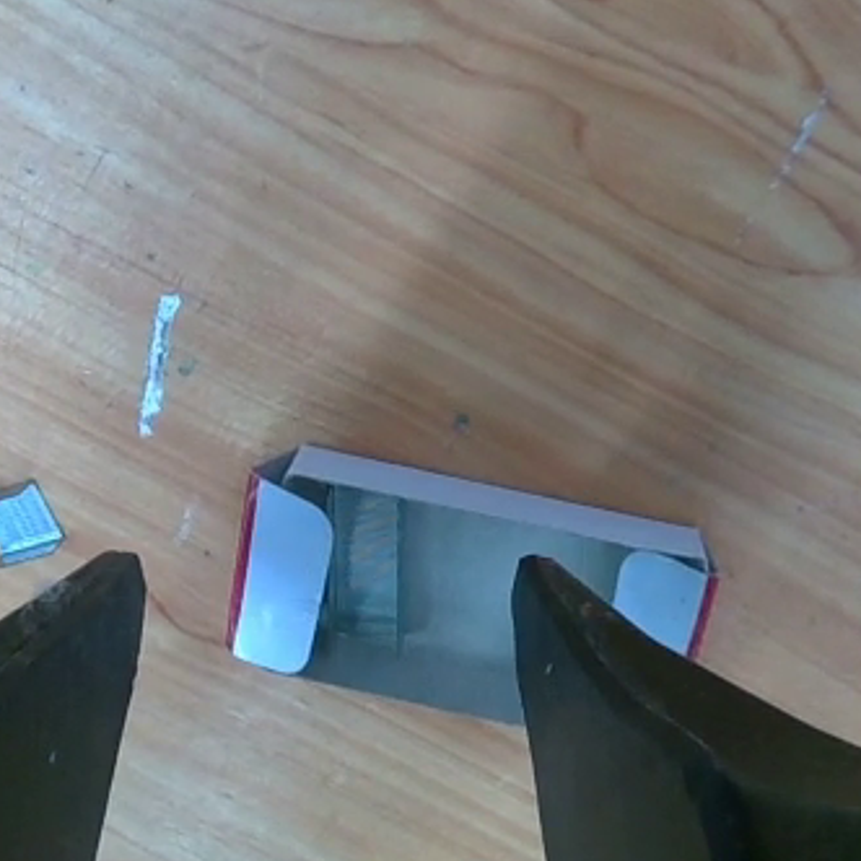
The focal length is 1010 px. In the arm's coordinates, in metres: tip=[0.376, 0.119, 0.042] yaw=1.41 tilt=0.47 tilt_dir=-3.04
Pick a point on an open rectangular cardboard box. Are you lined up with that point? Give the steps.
Open rectangular cardboard box: pixel (442, 584)
Spot straight below the gripper: (338, 539)
Error right in the image ≈ 0.016 m
Error up in the image ≈ -0.012 m
Image right, in the arm's axes = (cos(yaw), sin(yaw)) = (cos(1.41), sin(1.41)) = (0.160, 0.987)
Image up, in the arm's axes = (-sin(yaw), cos(yaw)) = (-0.987, 0.160)
Move = error right · image right + error up · image up = 0.016 · (0.160, 0.987) + (-0.012) · (-0.987, 0.160) = (0.014, 0.014) m
Goal = tip + move = (0.376, 0.119) + (0.014, 0.014) = (0.390, 0.133) m
Length of the move = √(0.014² + 0.014²) = 0.01980 m
Lined up (within 0.02 m)? 0.01980 < 0.02, so yes
